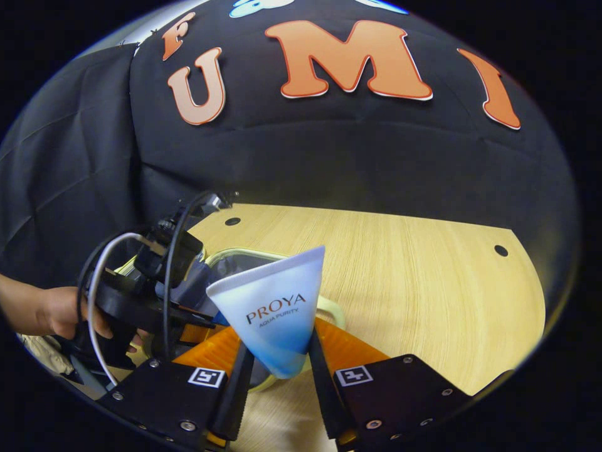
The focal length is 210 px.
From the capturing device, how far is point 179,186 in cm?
76.5

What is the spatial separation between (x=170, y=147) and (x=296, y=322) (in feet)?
2.761

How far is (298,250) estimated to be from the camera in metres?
0.484

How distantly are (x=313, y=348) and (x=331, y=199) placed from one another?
1.742 ft

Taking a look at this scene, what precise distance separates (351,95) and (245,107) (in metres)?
0.286

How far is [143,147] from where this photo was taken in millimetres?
658

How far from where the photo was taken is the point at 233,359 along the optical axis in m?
0.078

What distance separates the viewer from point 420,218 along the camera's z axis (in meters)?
0.542

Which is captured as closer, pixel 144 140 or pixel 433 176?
pixel 433 176

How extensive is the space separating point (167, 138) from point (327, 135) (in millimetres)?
619

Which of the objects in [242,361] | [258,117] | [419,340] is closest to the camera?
[242,361]

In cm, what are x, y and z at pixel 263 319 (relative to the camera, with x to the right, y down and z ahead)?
(-1.7, 5.0, 8.5)

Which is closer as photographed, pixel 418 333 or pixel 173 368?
pixel 173 368

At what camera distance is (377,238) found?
490 mm

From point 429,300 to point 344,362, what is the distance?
32.9 cm

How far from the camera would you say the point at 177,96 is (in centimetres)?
46.5

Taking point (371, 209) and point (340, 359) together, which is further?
point (371, 209)

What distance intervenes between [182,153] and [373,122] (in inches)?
26.04

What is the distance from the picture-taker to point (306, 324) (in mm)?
100

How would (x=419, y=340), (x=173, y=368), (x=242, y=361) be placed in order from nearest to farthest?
(x=173, y=368), (x=242, y=361), (x=419, y=340)

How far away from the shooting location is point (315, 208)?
2.110ft

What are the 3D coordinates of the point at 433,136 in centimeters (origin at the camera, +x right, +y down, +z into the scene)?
(31.7, -23.7, 35.0)

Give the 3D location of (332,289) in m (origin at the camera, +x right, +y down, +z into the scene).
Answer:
(0.062, 0.135, 0.366)
